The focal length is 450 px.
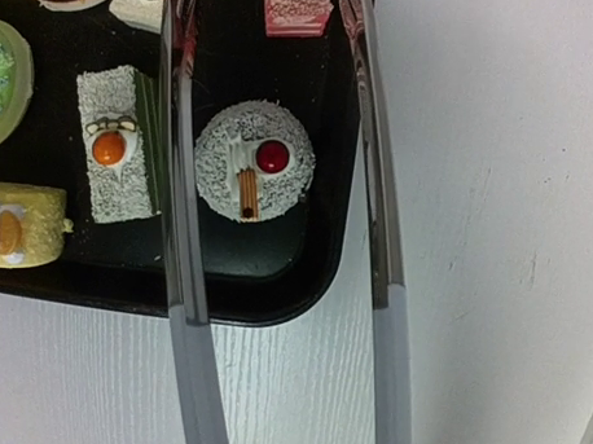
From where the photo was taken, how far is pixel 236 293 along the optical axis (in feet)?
0.708

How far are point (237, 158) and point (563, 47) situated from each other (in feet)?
0.628

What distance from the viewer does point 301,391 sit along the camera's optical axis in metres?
0.232

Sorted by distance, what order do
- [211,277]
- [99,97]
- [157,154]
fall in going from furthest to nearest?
[211,277] > [157,154] > [99,97]

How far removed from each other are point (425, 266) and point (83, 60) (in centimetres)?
20.5

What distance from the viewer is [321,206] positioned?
0.203 m

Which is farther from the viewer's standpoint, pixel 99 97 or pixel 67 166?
pixel 67 166

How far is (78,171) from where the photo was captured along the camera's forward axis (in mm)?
207

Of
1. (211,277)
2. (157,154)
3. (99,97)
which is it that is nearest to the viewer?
(99,97)

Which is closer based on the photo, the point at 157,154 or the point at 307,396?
the point at 157,154

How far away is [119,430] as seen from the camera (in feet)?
0.759

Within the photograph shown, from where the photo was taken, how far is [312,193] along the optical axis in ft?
0.688

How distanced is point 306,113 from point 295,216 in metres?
0.050

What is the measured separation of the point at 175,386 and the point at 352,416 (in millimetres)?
102

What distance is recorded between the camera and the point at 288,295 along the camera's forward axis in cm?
20.7

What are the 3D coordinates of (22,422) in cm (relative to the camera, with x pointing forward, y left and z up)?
(22.9, 17.7, -12.6)

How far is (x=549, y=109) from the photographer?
0.213 m

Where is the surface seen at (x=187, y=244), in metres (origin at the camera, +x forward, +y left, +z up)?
(0.079, 0.020, -0.004)

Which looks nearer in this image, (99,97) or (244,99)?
(99,97)

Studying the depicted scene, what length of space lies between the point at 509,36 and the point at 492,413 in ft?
0.730

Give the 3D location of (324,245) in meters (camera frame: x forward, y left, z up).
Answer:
(0.201, -0.013, -0.011)

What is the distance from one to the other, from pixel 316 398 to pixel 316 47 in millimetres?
184

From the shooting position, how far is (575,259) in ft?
0.747
